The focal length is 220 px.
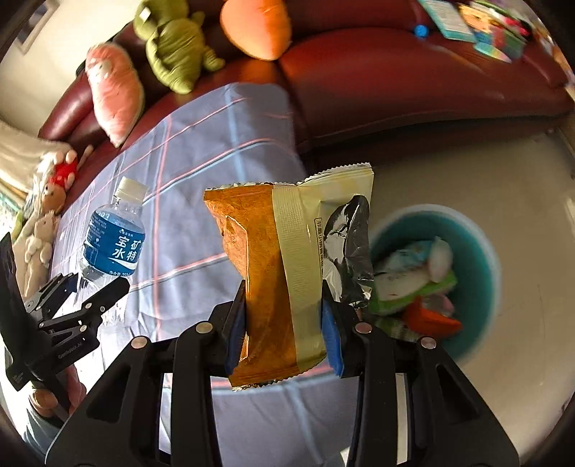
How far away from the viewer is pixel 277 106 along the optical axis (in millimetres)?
419

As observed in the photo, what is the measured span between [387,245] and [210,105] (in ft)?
1.465

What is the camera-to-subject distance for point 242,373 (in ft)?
0.319

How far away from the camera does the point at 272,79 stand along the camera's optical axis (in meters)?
0.533

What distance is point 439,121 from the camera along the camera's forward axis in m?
0.467

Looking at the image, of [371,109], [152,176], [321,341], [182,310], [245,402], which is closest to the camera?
[321,341]

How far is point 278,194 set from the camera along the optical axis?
10.6 cm

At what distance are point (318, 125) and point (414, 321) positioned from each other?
0.438 metres

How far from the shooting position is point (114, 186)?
1.376ft

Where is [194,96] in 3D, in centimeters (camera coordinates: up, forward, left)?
(43.1, 56.7, 28.5)

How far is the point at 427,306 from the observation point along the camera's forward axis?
26.5 cm

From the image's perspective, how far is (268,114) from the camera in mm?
386

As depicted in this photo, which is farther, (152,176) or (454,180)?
(454,180)

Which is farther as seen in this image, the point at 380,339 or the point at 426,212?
the point at 426,212

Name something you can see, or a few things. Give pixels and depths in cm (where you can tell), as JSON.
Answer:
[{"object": "orange snack bag", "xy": [283, 272], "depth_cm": 9.9}, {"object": "teal bin", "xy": [474, 251]}]

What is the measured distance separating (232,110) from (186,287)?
0.323 meters

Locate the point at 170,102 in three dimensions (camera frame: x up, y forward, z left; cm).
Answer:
(47.5, 63.0, 41.7)

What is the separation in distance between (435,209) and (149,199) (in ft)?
1.508
